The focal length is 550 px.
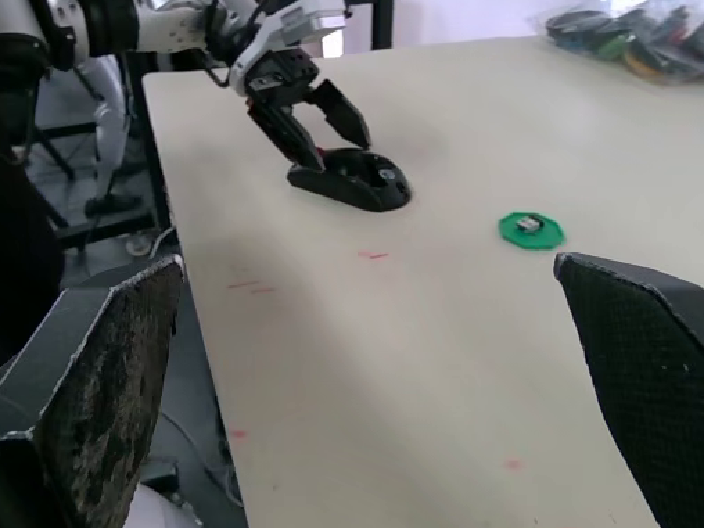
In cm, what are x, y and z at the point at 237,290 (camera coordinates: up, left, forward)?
(-1.8, 7.8, 36.4)

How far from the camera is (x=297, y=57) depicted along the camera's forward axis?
1.429 ft

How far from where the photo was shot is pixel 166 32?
1.395 feet

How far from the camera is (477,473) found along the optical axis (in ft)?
0.845

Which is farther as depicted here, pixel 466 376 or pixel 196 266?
pixel 196 266

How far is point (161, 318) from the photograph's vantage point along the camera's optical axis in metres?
0.087

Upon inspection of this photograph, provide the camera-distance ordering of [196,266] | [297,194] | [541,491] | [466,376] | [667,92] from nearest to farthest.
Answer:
[541,491] < [466,376] < [196,266] < [297,194] < [667,92]

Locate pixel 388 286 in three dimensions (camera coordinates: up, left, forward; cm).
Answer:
(-1.4, -2.3, 36.8)

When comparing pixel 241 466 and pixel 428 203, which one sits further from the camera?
pixel 428 203

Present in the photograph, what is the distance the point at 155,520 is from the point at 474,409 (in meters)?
0.326

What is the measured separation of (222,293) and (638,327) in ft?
1.011

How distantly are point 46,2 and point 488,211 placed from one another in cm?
37.3

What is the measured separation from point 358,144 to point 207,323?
252 millimetres

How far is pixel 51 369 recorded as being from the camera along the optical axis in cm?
6.0

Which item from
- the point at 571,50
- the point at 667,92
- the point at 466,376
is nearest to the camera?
the point at 466,376

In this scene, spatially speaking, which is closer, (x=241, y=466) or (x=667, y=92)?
(x=241, y=466)

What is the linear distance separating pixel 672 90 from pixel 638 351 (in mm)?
732

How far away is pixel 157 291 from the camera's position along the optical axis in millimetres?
84

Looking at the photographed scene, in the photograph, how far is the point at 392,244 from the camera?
40.7 centimetres

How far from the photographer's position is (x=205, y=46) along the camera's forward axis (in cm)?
45.4

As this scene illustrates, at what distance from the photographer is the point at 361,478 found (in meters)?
0.256

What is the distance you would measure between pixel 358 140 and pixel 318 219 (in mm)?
118

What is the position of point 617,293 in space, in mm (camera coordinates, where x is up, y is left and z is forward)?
(-4, -41, 88)
